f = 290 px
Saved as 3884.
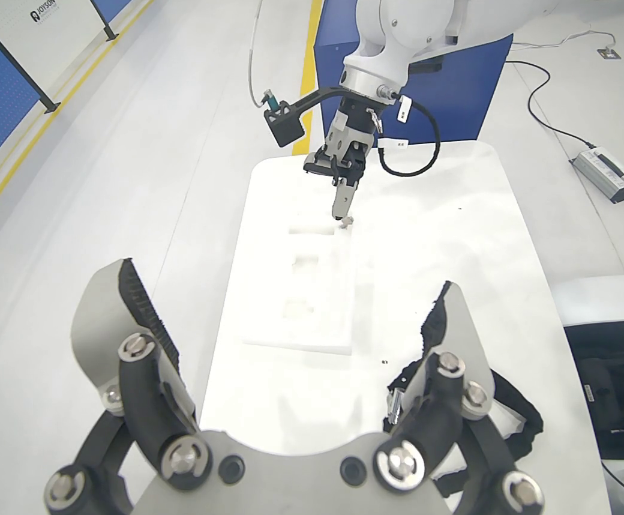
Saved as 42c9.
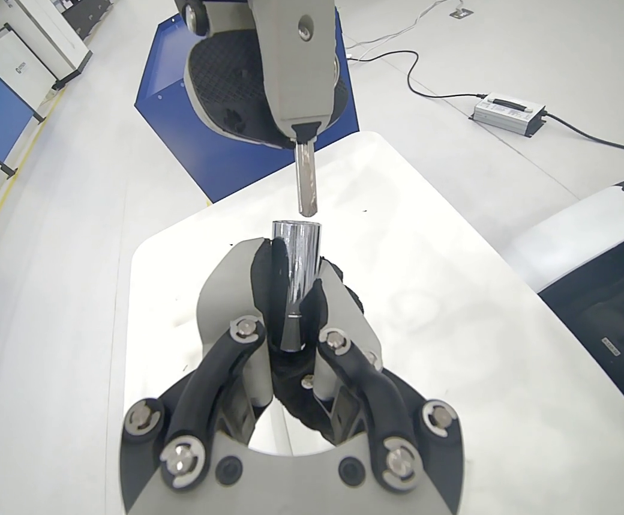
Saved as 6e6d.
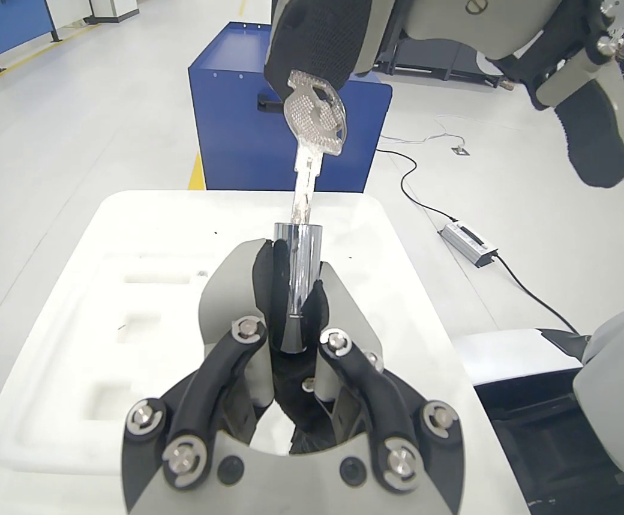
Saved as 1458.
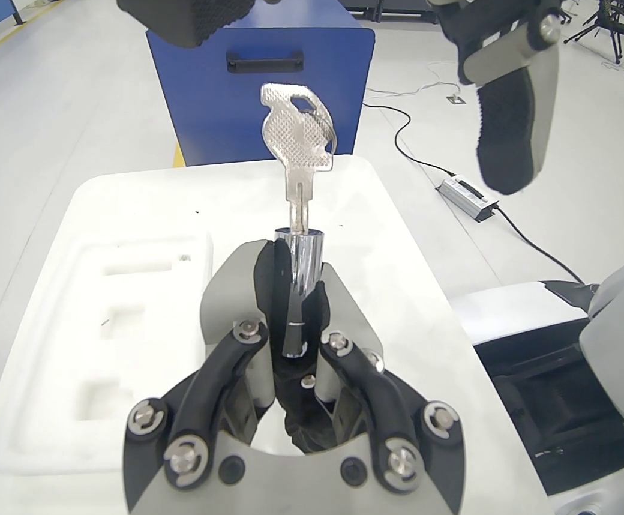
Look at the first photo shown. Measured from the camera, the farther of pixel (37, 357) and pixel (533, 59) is pixel (533, 59).
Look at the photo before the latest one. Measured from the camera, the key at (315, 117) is 0.12 m away.
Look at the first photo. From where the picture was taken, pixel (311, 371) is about 0.48 m away.
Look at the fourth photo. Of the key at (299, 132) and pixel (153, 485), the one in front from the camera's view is pixel (153, 485).
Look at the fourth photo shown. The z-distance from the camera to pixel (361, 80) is 0.59 m.
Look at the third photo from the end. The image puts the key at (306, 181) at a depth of 0.11 m.
